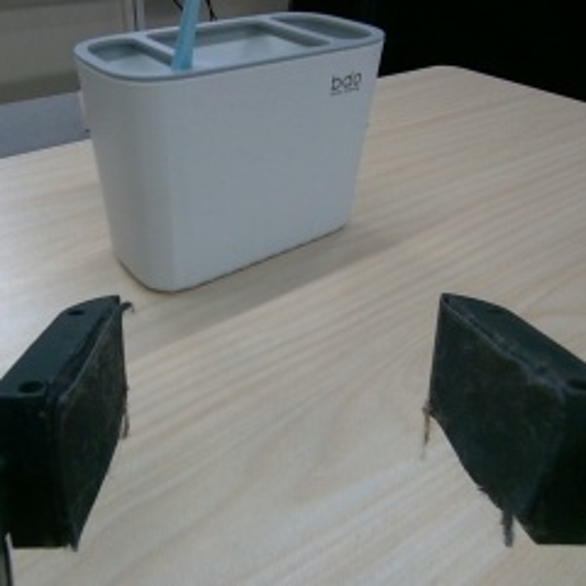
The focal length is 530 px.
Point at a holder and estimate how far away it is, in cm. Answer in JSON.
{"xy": [235, 147], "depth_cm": 24.2}
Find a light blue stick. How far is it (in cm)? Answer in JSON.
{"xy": [189, 35], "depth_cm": 21.0}
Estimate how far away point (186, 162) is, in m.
0.233
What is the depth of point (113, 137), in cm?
23.4
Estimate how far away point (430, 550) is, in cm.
17.3
